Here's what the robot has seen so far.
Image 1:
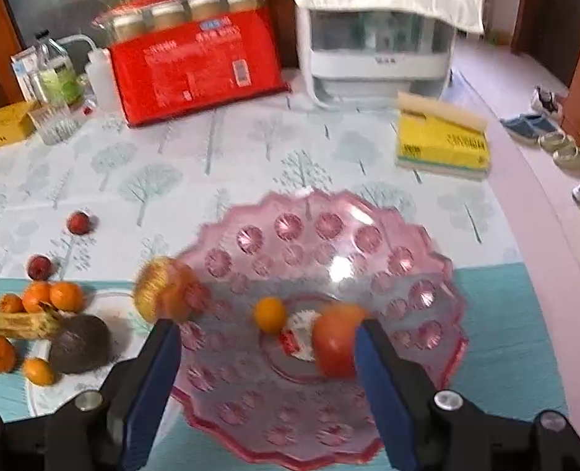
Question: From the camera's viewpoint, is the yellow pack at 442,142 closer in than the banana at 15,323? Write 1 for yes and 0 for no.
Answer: 0

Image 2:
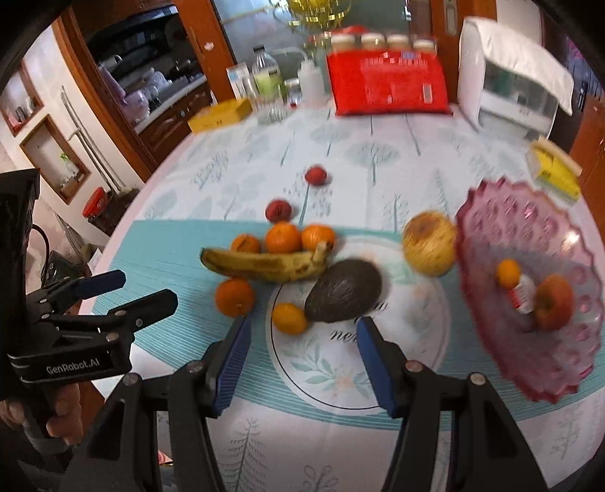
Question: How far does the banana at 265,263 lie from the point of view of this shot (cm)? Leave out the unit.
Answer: 24.9

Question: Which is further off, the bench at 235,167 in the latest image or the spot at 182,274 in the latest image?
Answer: bench at 235,167 in the latest image

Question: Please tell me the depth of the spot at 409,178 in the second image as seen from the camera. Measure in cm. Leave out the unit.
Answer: 32.0

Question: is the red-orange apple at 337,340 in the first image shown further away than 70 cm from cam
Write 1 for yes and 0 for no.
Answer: 0

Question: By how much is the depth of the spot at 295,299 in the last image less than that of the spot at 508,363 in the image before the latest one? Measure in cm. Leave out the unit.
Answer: 7.4

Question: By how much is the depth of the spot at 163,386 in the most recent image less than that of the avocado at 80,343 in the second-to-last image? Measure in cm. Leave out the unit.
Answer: 25.6

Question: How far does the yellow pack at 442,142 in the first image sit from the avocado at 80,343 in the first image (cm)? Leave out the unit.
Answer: 50.2

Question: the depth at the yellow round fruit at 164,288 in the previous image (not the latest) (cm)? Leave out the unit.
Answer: 33.3

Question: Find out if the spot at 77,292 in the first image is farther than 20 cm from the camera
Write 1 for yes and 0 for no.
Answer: 1

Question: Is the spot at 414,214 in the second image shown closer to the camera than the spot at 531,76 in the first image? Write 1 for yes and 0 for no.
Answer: 1

